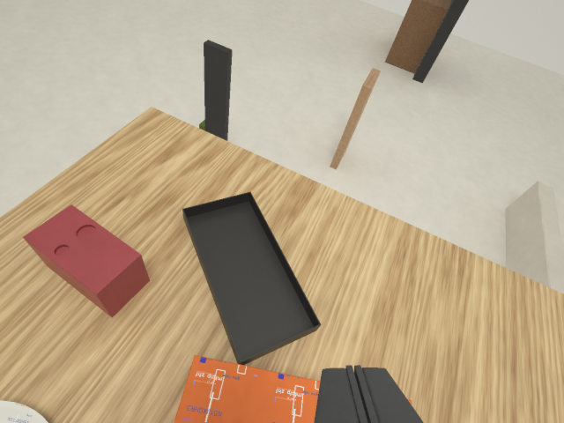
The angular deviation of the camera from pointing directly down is 39 degrees.
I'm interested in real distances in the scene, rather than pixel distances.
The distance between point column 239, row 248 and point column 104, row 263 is 193 millimeters.
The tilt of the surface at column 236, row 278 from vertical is 90 degrees.
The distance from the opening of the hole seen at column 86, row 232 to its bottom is 5 millimeters.
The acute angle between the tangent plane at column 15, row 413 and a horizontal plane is 22 degrees.
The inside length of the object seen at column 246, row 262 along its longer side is 244 millimeters.
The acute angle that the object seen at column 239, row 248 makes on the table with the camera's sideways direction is 64 degrees.
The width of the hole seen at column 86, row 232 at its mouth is 23 millimeters.
